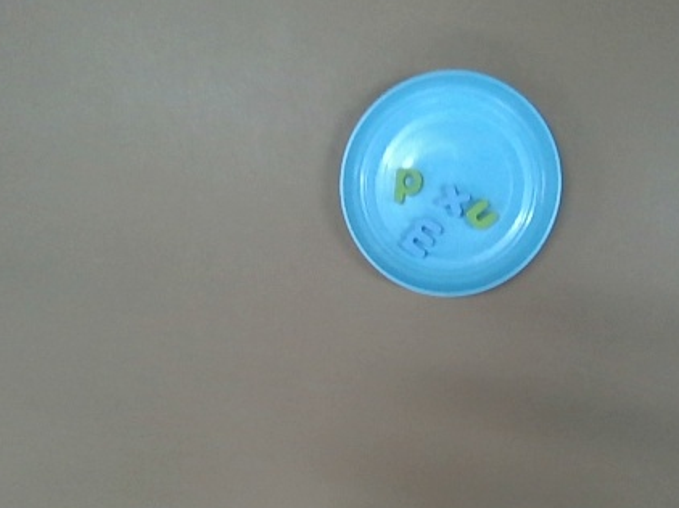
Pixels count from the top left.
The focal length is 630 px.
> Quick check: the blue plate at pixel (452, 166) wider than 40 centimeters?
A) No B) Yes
A
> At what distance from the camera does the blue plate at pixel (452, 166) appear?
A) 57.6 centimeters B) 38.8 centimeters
A
